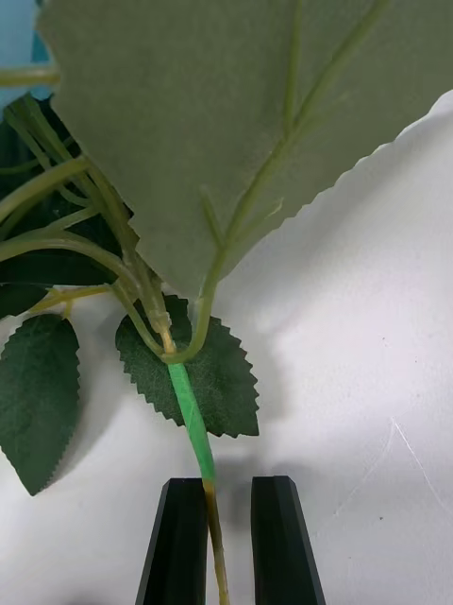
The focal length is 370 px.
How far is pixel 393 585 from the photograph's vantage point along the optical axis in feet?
0.326

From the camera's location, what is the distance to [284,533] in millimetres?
80

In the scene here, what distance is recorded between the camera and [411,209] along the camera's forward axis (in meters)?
0.089

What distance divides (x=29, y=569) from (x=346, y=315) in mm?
133

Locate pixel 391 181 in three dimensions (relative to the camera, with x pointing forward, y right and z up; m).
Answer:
(0.090, 0.041, 0.030)

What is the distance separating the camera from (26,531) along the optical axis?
12.2 cm

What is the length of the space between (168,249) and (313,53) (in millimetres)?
37

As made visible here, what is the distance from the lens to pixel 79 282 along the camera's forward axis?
0.084 meters

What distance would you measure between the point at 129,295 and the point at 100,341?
22 mm

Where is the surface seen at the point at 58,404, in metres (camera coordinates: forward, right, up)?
(0.107, -0.047, -0.029)

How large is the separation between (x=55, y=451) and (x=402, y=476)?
0.098m

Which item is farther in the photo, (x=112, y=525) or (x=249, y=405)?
(x=112, y=525)

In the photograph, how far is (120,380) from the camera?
109mm

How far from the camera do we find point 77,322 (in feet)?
0.362

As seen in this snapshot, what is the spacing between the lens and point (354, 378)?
0.315ft

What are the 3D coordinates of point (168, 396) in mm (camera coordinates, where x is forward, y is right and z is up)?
(92, -13, -23)

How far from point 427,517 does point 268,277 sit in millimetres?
75

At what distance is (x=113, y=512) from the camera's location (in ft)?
0.376

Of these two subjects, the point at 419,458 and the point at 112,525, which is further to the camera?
the point at 112,525

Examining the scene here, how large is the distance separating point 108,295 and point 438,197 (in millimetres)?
89
